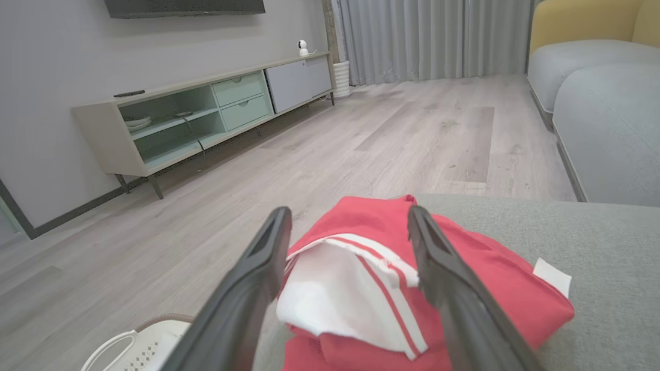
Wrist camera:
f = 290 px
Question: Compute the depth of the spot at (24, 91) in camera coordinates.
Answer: 1.3 metres

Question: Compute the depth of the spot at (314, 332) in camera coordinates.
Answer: 0.2 metres

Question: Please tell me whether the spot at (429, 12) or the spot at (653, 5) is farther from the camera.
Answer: the spot at (429, 12)

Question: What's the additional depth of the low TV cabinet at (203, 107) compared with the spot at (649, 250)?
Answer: 1.5 metres

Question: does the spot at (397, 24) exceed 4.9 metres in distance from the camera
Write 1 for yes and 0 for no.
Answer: 0

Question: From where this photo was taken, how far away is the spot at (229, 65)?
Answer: 2.2 metres

